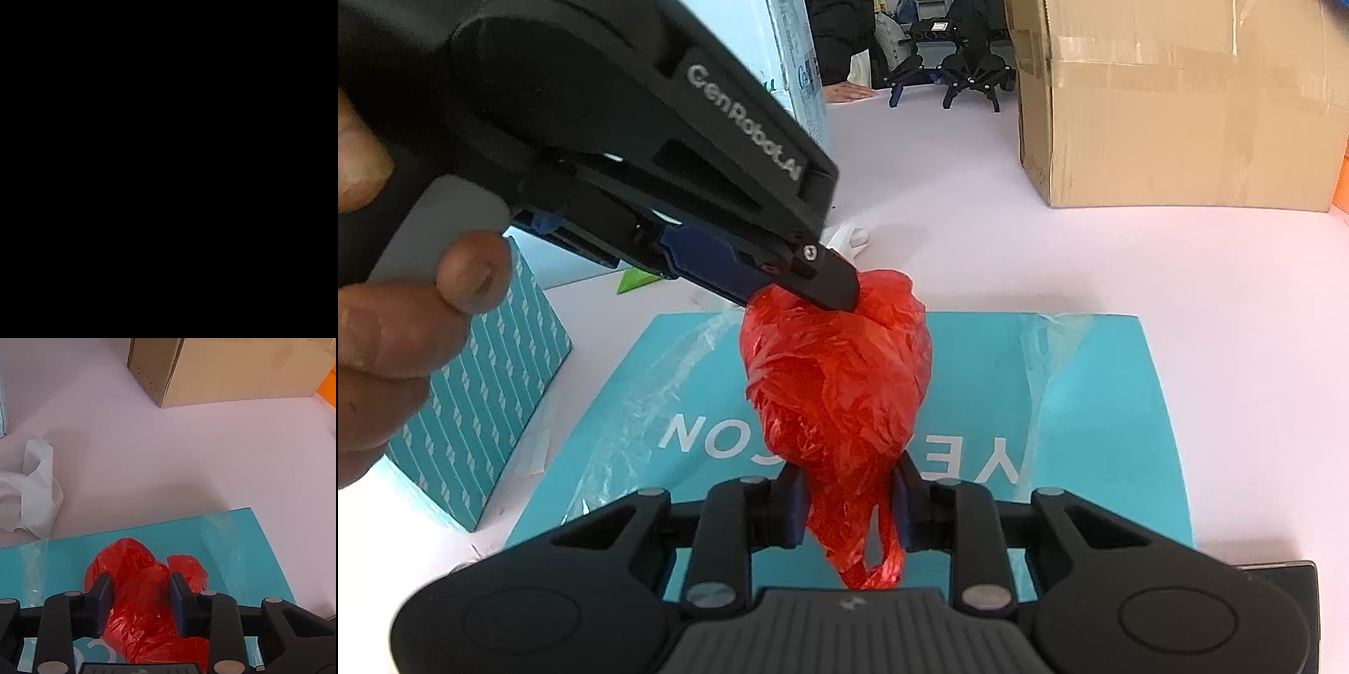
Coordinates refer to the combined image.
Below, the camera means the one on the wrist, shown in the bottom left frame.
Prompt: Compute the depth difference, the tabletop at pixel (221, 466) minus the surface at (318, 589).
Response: Just about 0.065 m.

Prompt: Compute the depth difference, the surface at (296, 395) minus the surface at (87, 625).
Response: Just about 0.458 m.

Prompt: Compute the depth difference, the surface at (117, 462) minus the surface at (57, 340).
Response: Just about -0.131 m.

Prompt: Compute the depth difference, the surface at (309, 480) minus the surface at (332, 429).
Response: Just about -0.124 m.

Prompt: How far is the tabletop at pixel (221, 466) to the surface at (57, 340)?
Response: Close to 0.376 m.

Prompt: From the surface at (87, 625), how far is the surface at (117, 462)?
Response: 0.254 m

